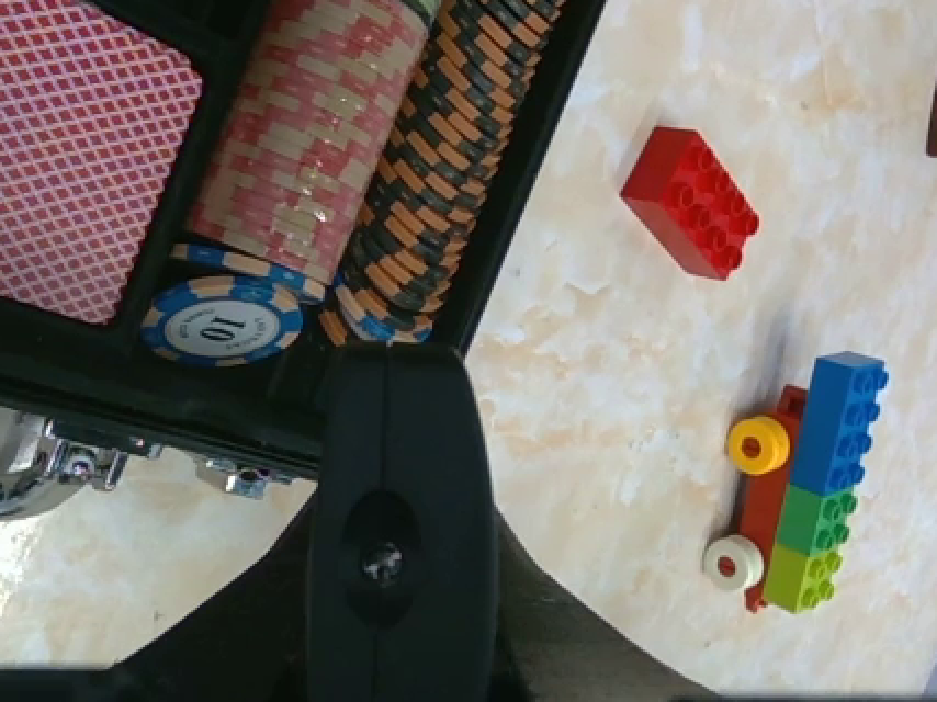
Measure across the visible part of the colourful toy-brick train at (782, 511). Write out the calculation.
True span ≈ 13.1 cm
Opposite edges: (758, 608), (821, 359)
Apparent span = sqrt((821 - 758)^2 + (608 - 359)^2) = 257 px
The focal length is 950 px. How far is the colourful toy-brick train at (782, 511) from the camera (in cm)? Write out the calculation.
Distance from the camera = focal length * true span / apparent span = 950 * 13.1 / 257 = 48.4 cm
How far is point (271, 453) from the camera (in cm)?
24.2
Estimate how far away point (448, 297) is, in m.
0.276
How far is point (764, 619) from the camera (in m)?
0.554
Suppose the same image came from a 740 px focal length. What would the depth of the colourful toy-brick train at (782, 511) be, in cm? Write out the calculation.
Distance from the camera = focal length * true span / apparent span = 740 * 13.1 / 257 = 37.7 cm
